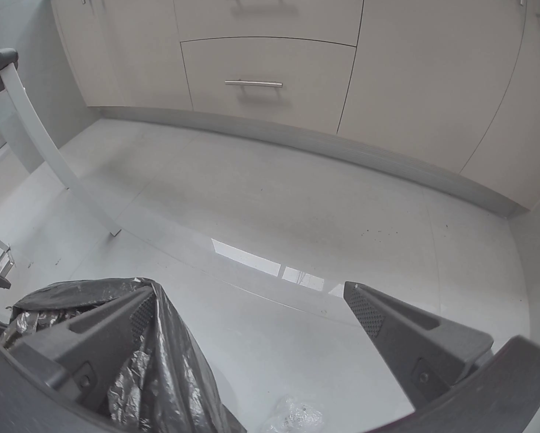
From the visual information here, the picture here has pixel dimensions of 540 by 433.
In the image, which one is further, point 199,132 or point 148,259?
point 199,132

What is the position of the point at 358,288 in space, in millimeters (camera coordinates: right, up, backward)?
(43, -35, -89)

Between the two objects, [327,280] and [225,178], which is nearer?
[327,280]

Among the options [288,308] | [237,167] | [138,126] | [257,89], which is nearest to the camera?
[288,308]

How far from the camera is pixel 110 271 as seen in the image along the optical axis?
337 millimetres

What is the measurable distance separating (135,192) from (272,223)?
0.408 metres

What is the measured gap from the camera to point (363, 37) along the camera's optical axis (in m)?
0.260

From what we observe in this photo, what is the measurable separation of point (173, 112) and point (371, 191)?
0.767 meters

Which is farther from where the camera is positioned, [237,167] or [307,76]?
[237,167]

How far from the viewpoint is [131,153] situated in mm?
581

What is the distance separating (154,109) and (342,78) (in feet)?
2.430

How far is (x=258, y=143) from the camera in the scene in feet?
2.047

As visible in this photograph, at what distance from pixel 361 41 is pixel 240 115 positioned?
0.370 m

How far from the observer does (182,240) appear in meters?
0.401

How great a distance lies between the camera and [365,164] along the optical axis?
56.5cm

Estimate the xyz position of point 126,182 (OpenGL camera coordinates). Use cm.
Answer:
(-45.3, 9.8, -49.6)

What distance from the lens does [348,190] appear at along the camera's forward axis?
1.673 feet

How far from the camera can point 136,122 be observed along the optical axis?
72.6cm

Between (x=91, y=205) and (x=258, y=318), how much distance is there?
403 millimetres

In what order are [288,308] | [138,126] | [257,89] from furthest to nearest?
[138,126], [257,89], [288,308]

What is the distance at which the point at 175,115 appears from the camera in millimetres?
643

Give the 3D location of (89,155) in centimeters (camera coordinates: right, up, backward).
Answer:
(-77.7, 24.2, -57.5)

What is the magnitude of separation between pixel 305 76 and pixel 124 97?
0.727m
